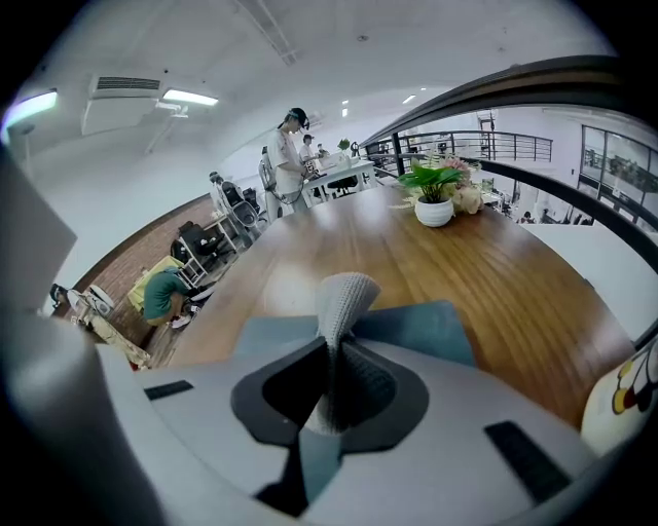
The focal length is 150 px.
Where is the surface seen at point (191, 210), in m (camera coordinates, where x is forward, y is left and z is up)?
(2.596, 3.027, 1.112)

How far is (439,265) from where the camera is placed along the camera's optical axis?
0.536 feet

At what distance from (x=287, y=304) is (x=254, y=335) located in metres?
0.061

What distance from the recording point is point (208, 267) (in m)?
2.641

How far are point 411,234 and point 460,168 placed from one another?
6.38 inches

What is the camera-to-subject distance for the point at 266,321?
0.154 m

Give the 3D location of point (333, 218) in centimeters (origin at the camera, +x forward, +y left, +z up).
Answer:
(39.3, -0.4, 11.2)

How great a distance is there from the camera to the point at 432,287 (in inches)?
5.72

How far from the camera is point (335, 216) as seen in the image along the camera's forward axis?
40.4cm

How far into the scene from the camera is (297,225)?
44.3 centimetres

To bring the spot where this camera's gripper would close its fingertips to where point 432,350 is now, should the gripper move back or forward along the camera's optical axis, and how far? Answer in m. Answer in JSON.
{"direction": "back", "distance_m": 0.020}

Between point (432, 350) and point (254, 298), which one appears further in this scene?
point (254, 298)

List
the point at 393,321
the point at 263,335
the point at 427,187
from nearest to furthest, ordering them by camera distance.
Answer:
the point at 393,321, the point at 263,335, the point at 427,187

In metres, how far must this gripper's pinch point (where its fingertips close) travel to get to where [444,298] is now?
0.120

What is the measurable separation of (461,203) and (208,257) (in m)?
3.739

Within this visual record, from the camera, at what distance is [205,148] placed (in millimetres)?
2763

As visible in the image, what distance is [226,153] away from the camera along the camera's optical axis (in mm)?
3038

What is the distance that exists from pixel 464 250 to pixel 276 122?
4.305 m

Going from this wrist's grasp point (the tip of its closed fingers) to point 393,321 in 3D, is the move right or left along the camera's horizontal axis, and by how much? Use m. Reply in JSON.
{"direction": "right", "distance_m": 0.056}

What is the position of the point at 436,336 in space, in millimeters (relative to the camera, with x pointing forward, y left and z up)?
(93, -75, -54)

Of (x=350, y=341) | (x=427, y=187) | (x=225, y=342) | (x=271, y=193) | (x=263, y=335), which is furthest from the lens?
(x=271, y=193)

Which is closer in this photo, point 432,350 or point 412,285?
point 432,350

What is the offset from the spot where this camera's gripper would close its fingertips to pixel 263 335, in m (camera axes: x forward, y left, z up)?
(0.034, 0.062, -0.022)

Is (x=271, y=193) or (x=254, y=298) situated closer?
(x=254, y=298)

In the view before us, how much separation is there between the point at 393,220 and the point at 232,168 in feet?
15.843

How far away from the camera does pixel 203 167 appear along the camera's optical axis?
278.0 centimetres

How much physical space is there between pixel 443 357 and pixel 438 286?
0.270 ft
